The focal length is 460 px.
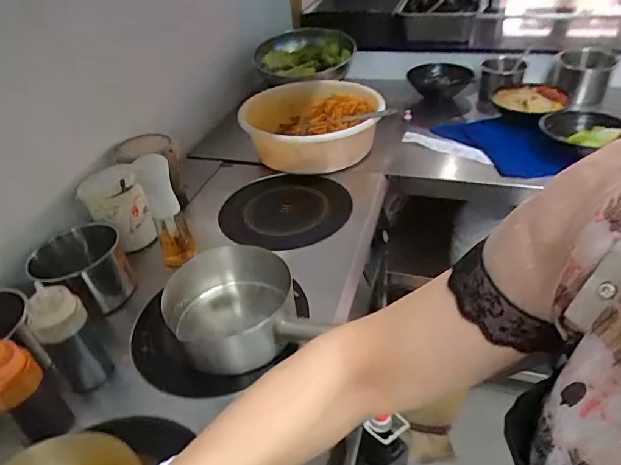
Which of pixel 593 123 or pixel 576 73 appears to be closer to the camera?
pixel 593 123

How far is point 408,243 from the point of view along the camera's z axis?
4.069 ft

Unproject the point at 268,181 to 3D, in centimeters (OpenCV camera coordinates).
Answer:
(-9.6, -11.6, 105.6)

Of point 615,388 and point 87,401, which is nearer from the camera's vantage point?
point 615,388

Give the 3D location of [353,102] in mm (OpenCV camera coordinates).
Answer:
(107, -327, 1166)

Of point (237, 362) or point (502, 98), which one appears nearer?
point (237, 362)

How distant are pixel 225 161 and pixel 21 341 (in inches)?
24.28

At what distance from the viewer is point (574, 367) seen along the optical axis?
0.813ft

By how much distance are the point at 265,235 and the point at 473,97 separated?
80.7 centimetres

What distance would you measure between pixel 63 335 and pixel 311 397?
432 mm

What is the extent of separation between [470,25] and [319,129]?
0.680m

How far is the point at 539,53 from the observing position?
1.337m

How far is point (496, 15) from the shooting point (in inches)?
59.78

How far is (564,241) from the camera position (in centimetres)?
25.6

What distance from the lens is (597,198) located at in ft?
0.825

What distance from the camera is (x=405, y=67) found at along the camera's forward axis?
4.473ft

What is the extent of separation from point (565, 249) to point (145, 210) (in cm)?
77.3

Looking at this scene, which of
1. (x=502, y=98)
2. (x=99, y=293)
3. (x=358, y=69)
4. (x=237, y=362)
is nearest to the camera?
(x=237, y=362)

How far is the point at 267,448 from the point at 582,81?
133.5 cm

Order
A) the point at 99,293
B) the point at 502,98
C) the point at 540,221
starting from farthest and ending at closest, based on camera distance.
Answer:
the point at 502,98, the point at 99,293, the point at 540,221

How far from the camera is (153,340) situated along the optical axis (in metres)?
0.762

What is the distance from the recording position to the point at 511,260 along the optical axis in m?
0.279

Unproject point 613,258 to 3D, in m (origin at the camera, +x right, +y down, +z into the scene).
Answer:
(0.155, 0.014, 0.237)
